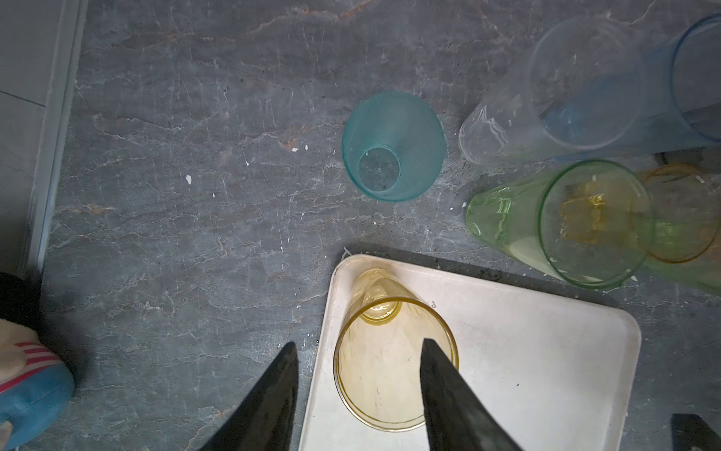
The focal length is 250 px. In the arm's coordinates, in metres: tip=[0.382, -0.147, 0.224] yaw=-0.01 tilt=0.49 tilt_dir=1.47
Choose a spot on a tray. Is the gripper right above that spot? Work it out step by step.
Tray: pixel (549, 351)
Going straight down, the gripper lands at: (352, 265)
Error right in the image ≈ 0.243 m
Error up in the image ≈ -0.104 m
Image right, in the arm's axes = (cos(yaw), sin(yaw)) = (cos(-0.01), sin(-0.01)) = (1.000, -0.010)
Image up, in the arm's axes = (-sin(yaw), cos(yaw)) = (0.010, 1.000)
Move = error right × image right + error up × image up = 0.243 × (1.000, -0.010) + (-0.104) × (0.010, 1.000) = (0.242, -0.106) m
Goal = tip + move = (0.382, -0.147) + (0.242, -0.106) = (0.624, -0.253) m
Length of the move = √(0.242² + (-0.106)²) = 0.264 m
Lined up (within 0.02 m)? 0.264 ≥ 0.02, so no
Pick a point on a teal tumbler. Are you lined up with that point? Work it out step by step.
Teal tumbler: pixel (386, 166)
Going straight down, the gripper lands at: (352, 265)
Error right in the image ≈ 0.043 m
Error up in the image ≈ 0.111 m
Image right, in the arm's axes = (cos(yaw), sin(yaw)) = (cos(-0.01), sin(-0.01)) = (1.000, -0.010)
Image up, in the arm's axes = (-sin(yaw), cos(yaw)) = (0.010, 1.000)
Move = error right × image right + error up × image up = 0.043 × (1.000, -0.010) + 0.111 × (0.010, 1.000) = (0.044, 0.111) m
Goal = tip + move = (0.382, -0.147) + (0.044, 0.111) = (0.426, -0.036) m
Length of the move = √(0.044² + 0.111²) = 0.119 m
Lined up (within 0.02 m)? 0.119 ≥ 0.02, so no
